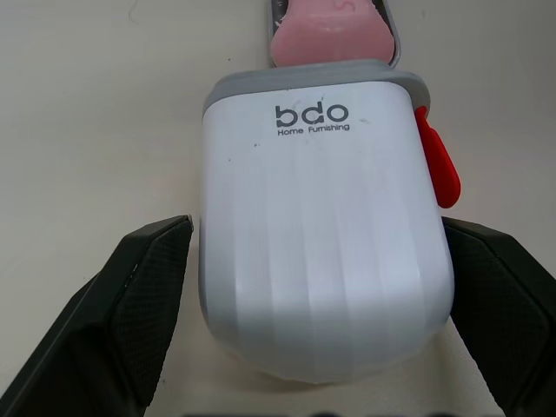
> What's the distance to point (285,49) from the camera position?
~13.0cm
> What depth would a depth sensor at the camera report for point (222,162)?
~8.9cm
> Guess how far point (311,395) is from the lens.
~8.3cm
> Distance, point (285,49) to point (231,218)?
~8.1cm
